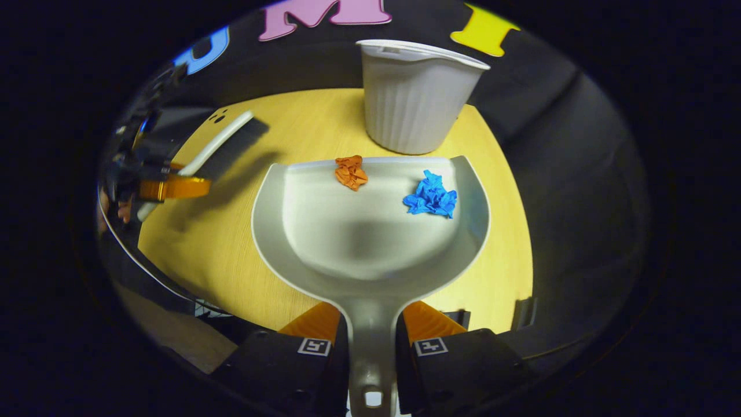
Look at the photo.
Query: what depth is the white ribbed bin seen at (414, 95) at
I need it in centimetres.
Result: 19.9 cm
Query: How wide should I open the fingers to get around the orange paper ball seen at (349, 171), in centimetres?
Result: 2.8 cm
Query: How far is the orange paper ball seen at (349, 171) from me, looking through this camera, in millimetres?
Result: 180 mm
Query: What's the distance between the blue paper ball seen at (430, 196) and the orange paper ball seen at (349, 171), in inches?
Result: 3.3 in
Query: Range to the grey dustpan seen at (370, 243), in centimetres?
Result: 16.5 cm
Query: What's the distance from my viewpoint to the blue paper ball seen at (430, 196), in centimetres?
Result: 17.0 cm
